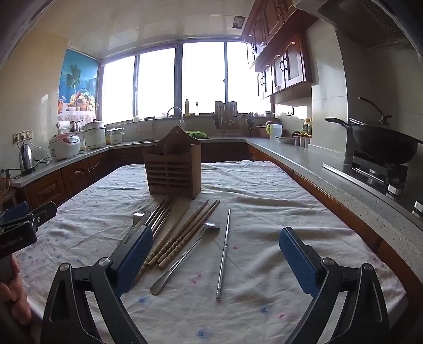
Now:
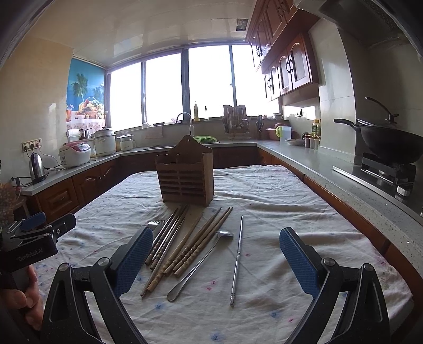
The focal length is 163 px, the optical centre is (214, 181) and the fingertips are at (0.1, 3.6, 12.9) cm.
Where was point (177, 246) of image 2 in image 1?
[162, 237]
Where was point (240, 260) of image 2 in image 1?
[227, 253]
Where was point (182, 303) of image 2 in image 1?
[166, 296]
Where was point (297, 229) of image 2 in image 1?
[286, 223]
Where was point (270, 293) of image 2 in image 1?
[259, 287]
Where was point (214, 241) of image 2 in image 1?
[200, 233]
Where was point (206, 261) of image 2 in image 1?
[191, 253]
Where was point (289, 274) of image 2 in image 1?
[279, 268]
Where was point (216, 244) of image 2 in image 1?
[202, 236]
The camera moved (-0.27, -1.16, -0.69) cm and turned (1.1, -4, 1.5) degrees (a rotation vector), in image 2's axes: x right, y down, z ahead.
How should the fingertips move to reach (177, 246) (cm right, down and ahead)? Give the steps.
Match in image 1: (162, 237)
Lens distortion: small
Corrected for the turn = (162, 237) rotated by (-1.1, 4, -1.5) degrees = (175, 241)
Shift in y = 241 − 246 = -5 px, too small to triangulate
Depth ≈ 27.5 cm
Right of the camera ≈ -6.7 cm
Down from the camera ≈ 11.8 cm
Offset = (right, down, depth) − fingertips = (-6.7, 11.8, 27.5) − (0.1, 3.6, 12.9) = (-6.8, 8.2, 14.6) cm
Between the fingers? no
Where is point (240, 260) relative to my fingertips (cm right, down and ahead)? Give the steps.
Match in image 1: (227, 253)
Lens distortion: small
Corrected for the turn = (227, 253) rotated by (-1.1, 4, -1.5) degrees = (241, 257)
Shift in y = 257 − 260 = -3 px, too small to triangulate
Depth ≈ 23.3 cm
Right of the camera ≈ 4.1 cm
Down from the camera ≈ 12.5 cm
Offset = (right, down, depth) − fingertips = (4.1, 12.5, 23.3) − (0.1, 3.6, 12.9) = (4.0, 8.9, 10.4) cm
Between the fingers? no
